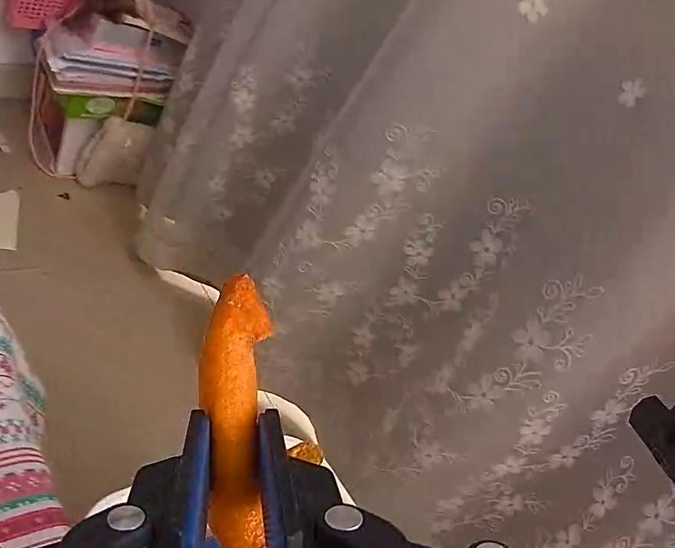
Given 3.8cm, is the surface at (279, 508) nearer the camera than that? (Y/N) N
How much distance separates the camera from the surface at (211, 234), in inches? 30.3in
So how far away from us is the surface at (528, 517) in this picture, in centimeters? 48.1cm
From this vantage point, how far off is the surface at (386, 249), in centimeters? 56.5cm
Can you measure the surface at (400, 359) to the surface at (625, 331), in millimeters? 304mm
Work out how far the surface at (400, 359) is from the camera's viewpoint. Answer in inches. 23.8in
